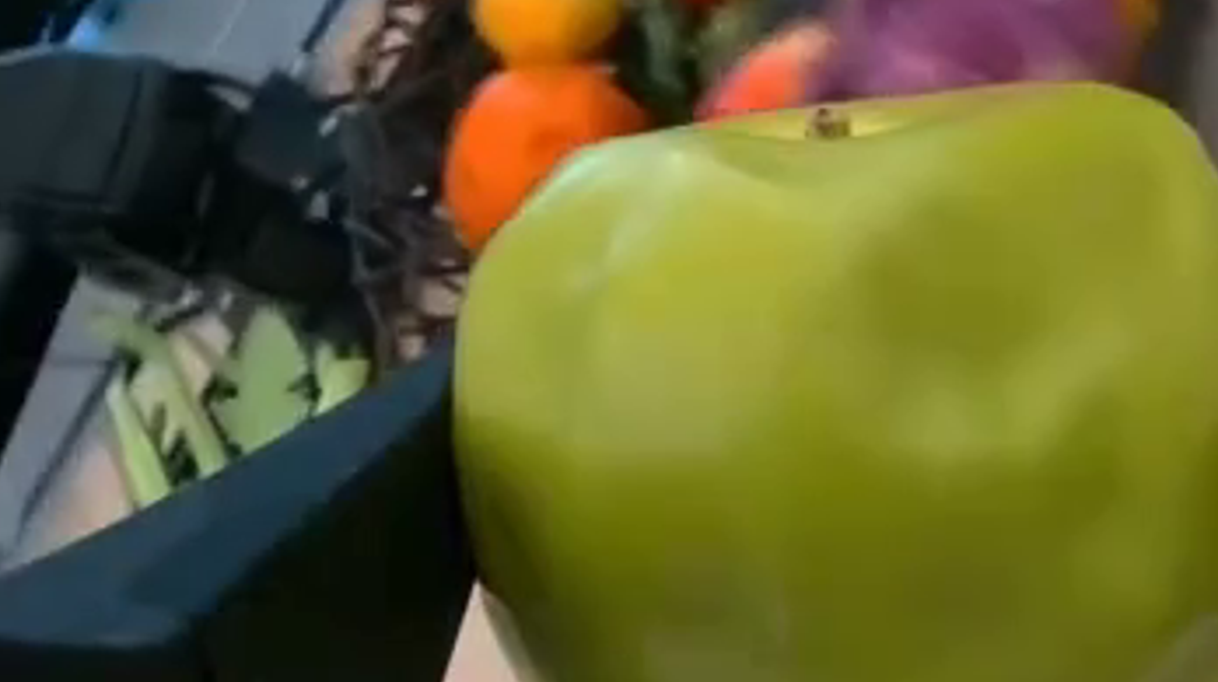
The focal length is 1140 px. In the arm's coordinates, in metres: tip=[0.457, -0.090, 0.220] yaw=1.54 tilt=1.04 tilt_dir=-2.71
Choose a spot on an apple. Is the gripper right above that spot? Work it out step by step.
Apple: pixel (866, 428)
Going straight down, the gripper lands at: (876, 380)
Offset right in the image: about 0.014 m
Offset up in the image: about -0.015 m
Image right, in the arm's axes = (cos(yaw), sin(yaw)) = (cos(1.54), sin(1.54)) = (0.031, 1.000)
Image up, in the arm's axes = (-sin(yaw), cos(yaw)) = (-1.000, 0.031)
Move = offset right * image right + offset up * image up = 0.014 * (0.031, 1.000) + (-0.015) * (-1.000, 0.031) = (0.015, 0.014) m
Goal = tip + move = (0.457, -0.090) + (0.015, 0.014) = (0.472, -0.076) m
Distance to move = sqrt(0.015^2 + 0.014^2) = 0.021 m
Lined up (within 0.02 m)? 0.021 >= 0.02, so no
